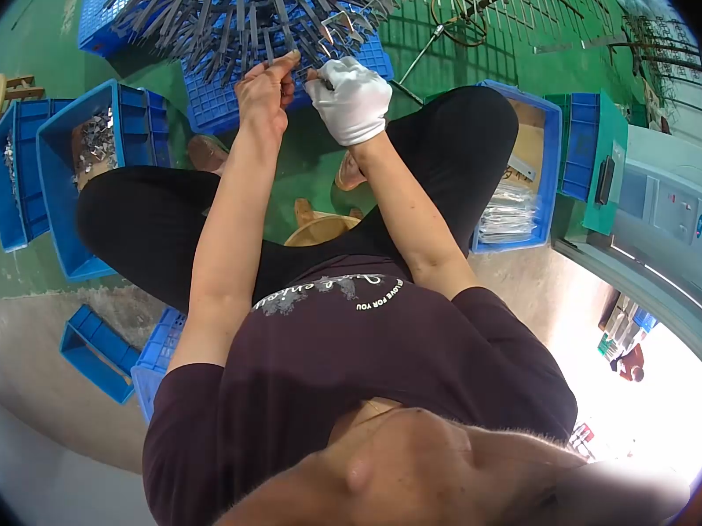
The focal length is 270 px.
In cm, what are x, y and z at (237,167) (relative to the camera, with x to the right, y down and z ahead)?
(-12.5, -10.6, 26.8)

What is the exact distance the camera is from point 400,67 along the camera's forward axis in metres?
0.629

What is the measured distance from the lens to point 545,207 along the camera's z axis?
61.2 centimetres

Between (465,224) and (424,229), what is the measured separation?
11.8cm

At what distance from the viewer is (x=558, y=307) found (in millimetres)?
1391

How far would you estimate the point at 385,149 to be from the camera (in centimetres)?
33.1

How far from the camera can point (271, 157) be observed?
289 mm

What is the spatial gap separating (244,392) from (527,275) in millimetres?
1319

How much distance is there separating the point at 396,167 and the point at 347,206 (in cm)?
45.3

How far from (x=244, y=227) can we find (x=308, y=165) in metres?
0.472

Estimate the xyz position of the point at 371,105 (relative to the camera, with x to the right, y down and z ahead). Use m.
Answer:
(0.026, -0.184, 0.279)

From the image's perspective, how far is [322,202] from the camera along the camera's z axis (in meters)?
0.750

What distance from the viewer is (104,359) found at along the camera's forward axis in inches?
28.98

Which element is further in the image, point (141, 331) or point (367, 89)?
point (141, 331)

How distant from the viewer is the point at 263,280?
1.260 ft

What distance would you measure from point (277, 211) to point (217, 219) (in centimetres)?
48.7

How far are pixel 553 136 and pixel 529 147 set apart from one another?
0.331ft

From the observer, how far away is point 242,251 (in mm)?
298

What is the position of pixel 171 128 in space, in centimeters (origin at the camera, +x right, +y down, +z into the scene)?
(-50.6, -38.0, 57.1)
